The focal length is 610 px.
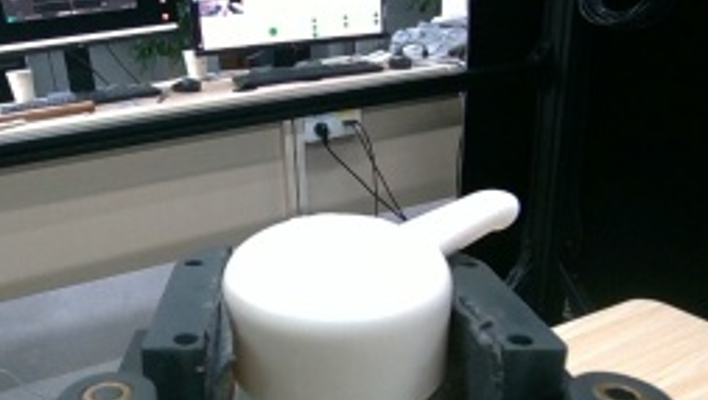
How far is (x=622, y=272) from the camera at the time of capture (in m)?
1.477

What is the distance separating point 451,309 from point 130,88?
6.070ft

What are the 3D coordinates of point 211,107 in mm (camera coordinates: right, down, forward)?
(-264, -168, 1108)

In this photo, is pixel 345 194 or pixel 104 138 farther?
pixel 345 194

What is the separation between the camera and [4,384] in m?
1.615

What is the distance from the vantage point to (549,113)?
4.716 feet

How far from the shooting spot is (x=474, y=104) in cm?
145.0

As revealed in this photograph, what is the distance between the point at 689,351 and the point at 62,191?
1.344 m

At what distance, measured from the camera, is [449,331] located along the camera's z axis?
9.4 centimetres

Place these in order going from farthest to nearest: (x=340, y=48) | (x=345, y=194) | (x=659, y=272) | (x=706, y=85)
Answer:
(x=340, y=48) → (x=345, y=194) → (x=659, y=272) → (x=706, y=85)

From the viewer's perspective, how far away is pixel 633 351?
598 mm

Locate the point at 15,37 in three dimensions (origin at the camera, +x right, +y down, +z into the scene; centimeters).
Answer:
(-94.4, -45.6, 162.8)

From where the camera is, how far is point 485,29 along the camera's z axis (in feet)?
4.580

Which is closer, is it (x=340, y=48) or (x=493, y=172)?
(x=493, y=172)

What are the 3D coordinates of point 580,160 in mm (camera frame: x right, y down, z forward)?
(513, -85, 1481)

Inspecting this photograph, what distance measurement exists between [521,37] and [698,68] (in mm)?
344

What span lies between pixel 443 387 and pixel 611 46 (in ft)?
4.732

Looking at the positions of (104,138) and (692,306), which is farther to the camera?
(692,306)

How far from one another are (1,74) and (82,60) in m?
0.249

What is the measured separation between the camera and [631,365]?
22.77 inches

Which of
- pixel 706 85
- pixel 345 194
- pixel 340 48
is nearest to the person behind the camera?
pixel 706 85

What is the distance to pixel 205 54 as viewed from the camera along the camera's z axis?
6.000 ft

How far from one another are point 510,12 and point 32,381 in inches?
62.56
